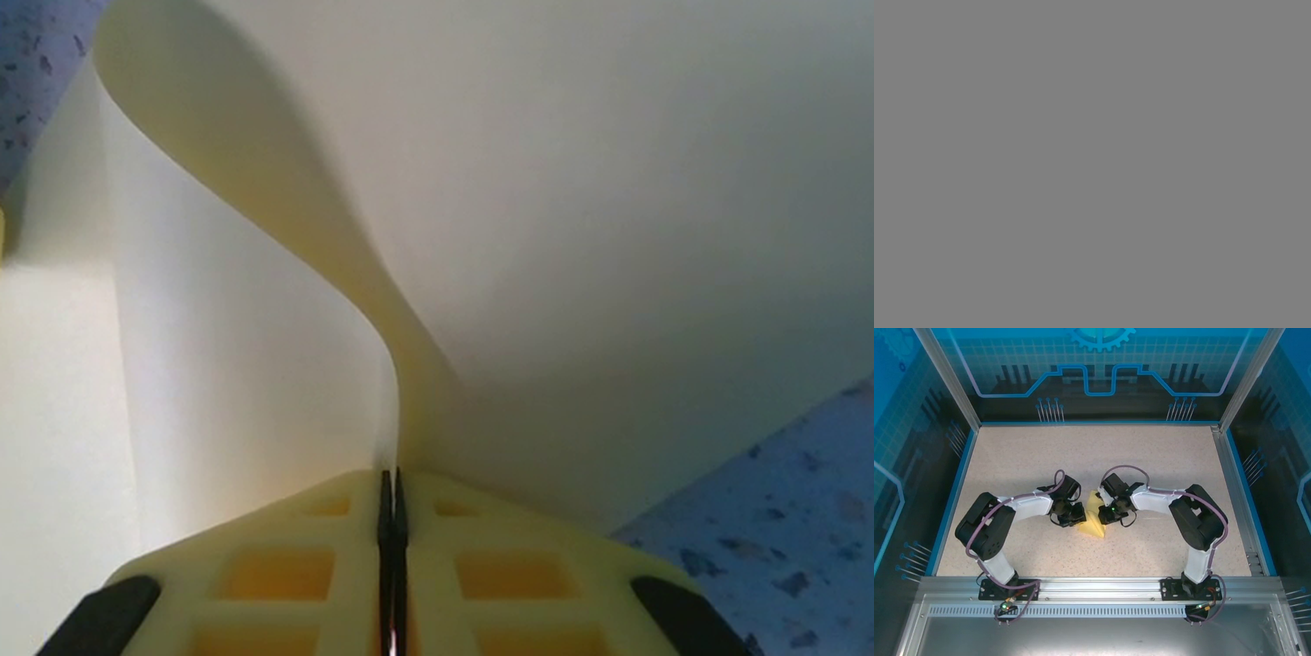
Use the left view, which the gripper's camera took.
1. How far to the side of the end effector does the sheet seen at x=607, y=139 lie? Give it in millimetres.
Right 23 mm
